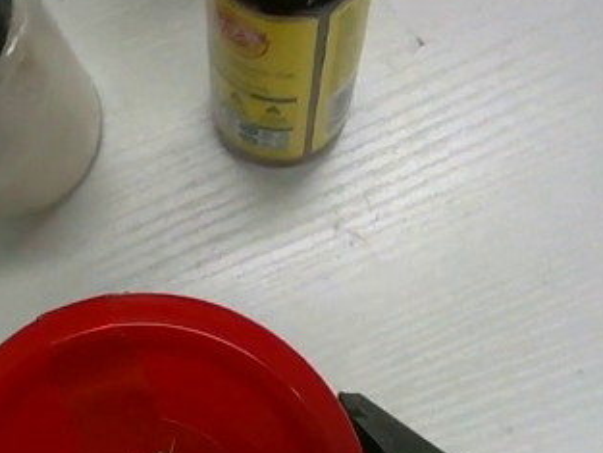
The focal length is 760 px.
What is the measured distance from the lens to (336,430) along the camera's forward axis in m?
0.10

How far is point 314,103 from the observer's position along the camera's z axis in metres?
0.21

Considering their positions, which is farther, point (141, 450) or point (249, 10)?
point (249, 10)

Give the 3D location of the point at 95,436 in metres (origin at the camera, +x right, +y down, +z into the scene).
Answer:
(-0.027, 0.027, 0.095)

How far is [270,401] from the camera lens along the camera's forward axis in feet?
0.32

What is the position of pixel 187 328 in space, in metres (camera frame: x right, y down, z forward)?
(-0.015, 0.013, 0.098)

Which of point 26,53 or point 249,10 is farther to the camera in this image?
point 26,53

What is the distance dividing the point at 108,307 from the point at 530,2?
21.9 cm

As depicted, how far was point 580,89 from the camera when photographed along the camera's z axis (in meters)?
0.27

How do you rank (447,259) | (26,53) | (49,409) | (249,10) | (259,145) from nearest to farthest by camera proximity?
(49,409) → (249,10) → (26,53) → (259,145) → (447,259)

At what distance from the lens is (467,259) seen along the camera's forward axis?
0.26 m

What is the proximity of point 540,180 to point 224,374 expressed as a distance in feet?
0.62

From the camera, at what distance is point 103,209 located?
0.829 ft

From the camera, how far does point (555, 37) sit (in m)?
0.27

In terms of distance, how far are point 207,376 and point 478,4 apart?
21.1cm

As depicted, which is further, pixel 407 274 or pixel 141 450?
pixel 407 274

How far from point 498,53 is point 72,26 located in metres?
0.14

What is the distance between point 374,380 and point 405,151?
0.08m

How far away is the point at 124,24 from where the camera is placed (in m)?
0.27

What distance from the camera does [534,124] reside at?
26.6 centimetres

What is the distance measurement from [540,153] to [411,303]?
0.07m

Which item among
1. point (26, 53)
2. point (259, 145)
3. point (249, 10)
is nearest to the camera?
point (249, 10)

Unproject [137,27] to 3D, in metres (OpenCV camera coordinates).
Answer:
(-0.057, -0.069, 0.267)
